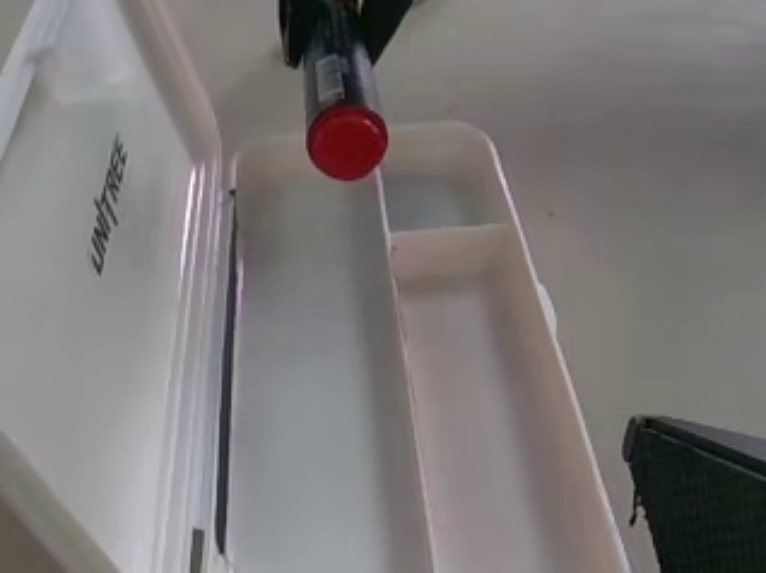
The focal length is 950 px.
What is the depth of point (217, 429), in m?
0.223
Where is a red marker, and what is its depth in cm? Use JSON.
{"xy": [348, 133], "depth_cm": 24.4}
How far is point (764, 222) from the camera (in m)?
0.272
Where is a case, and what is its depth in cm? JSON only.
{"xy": [261, 355], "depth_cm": 24.6}
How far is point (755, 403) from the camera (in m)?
0.223
